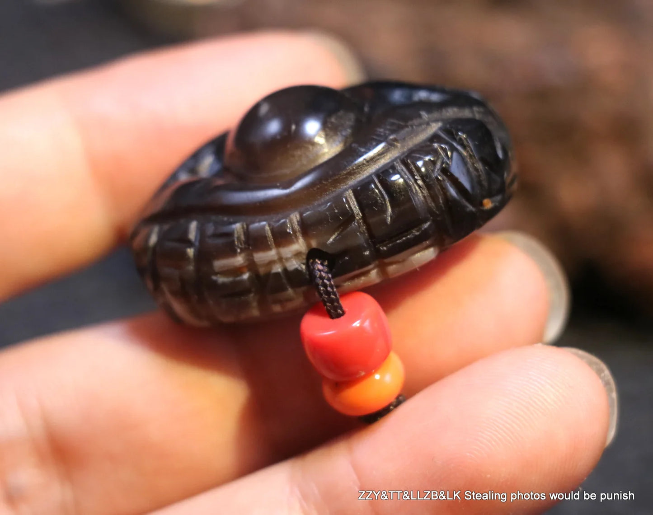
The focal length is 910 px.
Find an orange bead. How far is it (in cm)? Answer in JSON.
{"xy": [366, 389], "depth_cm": 8.6}
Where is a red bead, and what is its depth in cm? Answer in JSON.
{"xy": [347, 338], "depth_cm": 8.3}
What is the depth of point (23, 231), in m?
0.112
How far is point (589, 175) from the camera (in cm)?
12.7
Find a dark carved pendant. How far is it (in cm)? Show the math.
Position in the image: (322, 197)
Edges: (136, 262), (505, 129)
Span in pixels = √((505 − 136)² + (262 − 129)²) = 392 px
True span ≈ 3.8 cm
Depth = focal length × true span / span in pixels = 910 × 3.8 / 392 = 8.8 cm
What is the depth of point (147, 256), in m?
0.093
